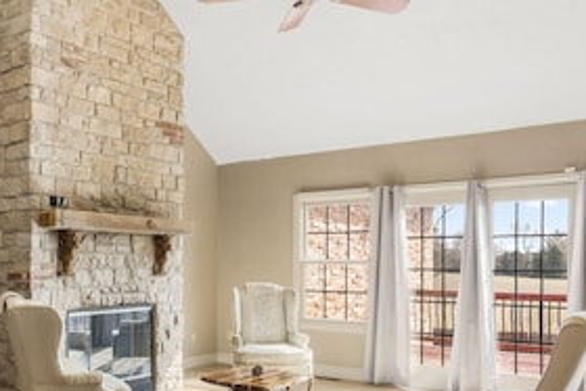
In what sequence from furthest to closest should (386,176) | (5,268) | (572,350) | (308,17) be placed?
(386,176) → (308,17) → (5,268) → (572,350)

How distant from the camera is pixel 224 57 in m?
7.12

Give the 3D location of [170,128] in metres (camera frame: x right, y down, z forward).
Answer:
(-1.25, -0.67, 6.83)

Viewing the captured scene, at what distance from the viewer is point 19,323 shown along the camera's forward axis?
13.5 feet

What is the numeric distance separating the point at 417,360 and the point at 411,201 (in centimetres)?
171

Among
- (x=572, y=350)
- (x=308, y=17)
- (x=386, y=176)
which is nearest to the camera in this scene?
(x=572, y=350)

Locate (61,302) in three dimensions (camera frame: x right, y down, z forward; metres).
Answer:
(-1.97, 0.90, 5.50)

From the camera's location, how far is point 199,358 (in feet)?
27.6

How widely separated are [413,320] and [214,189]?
3101mm

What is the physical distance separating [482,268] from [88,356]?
3.89m

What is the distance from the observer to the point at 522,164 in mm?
7003

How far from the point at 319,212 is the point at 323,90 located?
66.2 inches

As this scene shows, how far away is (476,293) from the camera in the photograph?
695 cm

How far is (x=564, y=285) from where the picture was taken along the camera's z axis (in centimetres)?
684

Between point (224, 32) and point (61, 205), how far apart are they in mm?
2470

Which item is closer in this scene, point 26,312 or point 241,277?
point 26,312

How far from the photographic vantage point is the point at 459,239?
7.40 meters

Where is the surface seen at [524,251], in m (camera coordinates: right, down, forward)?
(2.23, 0.58, 7.06)

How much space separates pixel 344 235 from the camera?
8146mm

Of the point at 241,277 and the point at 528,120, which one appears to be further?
the point at 241,277

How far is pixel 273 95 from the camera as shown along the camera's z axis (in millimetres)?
7439

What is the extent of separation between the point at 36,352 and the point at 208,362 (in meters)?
4.59
